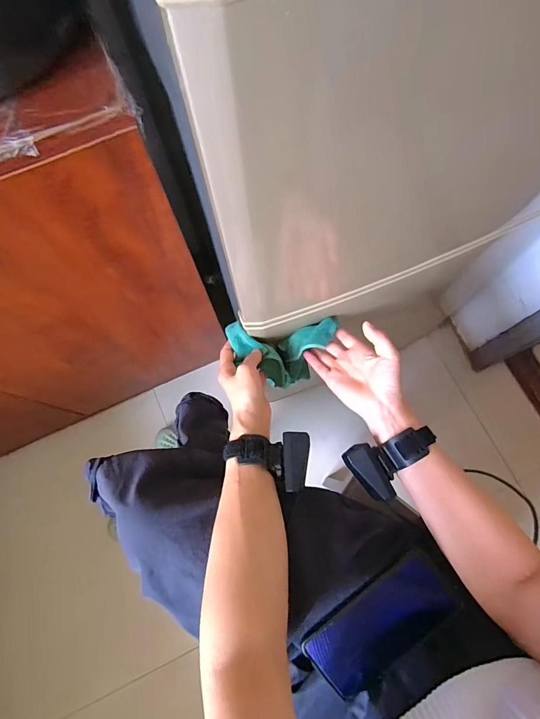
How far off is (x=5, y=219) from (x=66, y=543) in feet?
3.699

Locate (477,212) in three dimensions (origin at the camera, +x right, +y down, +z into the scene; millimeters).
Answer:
(434, -304, 765)

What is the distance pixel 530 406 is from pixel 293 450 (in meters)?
0.898

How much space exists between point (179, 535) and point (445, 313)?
36.63 inches

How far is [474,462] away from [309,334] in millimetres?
793

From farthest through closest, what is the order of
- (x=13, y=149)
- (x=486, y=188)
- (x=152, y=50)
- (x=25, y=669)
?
(x=25, y=669) → (x=486, y=188) → (x=152, y=50) → (x=13, y=149)

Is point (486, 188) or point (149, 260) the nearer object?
point (149, 260)

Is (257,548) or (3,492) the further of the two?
(3,492)

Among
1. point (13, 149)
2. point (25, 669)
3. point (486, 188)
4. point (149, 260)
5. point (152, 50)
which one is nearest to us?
point (13, 149)

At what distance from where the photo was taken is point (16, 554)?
1.056 metres

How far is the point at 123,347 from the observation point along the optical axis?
0.736 m

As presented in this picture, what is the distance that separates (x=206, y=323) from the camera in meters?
0.778

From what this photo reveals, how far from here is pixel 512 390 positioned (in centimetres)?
99.3

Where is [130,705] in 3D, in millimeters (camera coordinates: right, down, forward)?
(-415, 1031, 1003)

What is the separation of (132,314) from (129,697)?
116.8 cm

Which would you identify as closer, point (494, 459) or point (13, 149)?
point (13, 149)

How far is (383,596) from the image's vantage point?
37.3 cm

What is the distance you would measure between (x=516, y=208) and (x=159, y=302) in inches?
27.02

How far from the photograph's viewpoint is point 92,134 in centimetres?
33.8

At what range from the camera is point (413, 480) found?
39.9 cm

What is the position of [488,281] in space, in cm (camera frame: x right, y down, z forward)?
(53.2, -18.7, 88.2)

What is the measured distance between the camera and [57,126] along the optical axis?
13.03 inches

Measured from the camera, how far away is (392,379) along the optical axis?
425mm
